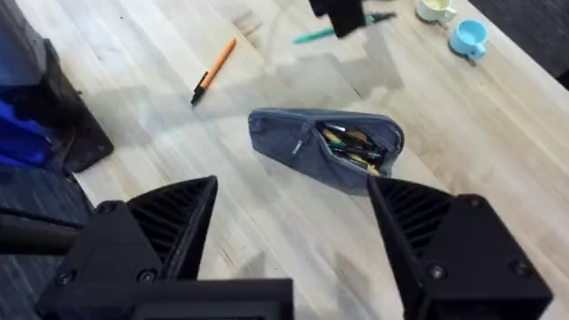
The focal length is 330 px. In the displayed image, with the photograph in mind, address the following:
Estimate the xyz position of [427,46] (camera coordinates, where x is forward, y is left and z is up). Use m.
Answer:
(0.617, -0.267, 0.213)

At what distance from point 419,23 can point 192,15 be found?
428mm

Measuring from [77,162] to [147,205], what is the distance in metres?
0.444

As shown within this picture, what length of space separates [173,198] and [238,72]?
45.9 centimetres

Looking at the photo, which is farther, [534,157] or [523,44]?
[523,44]

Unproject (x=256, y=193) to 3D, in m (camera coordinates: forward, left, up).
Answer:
(0.521, 0.044, -0.052)

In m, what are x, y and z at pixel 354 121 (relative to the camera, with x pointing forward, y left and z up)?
(0.484, -0.102, 0.056)

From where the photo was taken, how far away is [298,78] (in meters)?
0.584

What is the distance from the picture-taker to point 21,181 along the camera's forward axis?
1.359m

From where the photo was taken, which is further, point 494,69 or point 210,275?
point 494,69

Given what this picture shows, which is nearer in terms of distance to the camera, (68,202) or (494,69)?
(494,69)

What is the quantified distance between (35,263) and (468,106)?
156.6 cm

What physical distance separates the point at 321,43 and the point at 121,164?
399mm

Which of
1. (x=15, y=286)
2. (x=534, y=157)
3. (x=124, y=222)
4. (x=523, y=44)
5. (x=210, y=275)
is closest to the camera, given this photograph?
(x=124, y=222)

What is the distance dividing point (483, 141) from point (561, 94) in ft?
0.624

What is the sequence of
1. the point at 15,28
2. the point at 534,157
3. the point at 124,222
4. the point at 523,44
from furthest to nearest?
the point at 523,44
the point at 534,157
the point at 15,28
the point at 124,222

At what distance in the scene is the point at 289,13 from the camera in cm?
62.4

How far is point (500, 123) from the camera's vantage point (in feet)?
1.890

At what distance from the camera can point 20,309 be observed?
49.68 inches

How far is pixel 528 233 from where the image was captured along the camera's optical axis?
521 mm

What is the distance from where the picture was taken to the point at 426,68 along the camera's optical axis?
0.602 m

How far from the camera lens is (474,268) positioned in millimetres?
109

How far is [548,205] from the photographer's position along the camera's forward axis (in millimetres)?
536
